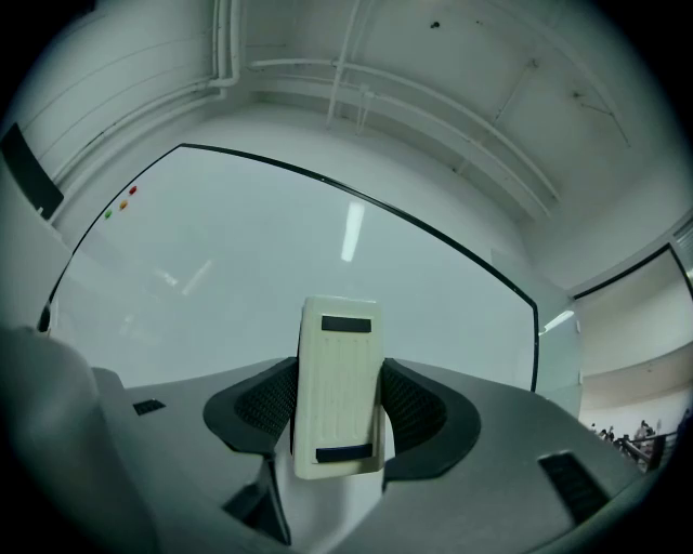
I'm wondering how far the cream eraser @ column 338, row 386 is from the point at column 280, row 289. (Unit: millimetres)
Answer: About 137 mm
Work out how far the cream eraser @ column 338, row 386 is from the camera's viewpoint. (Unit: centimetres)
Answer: About 8.0 cm
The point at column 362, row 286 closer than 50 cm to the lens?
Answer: Yes
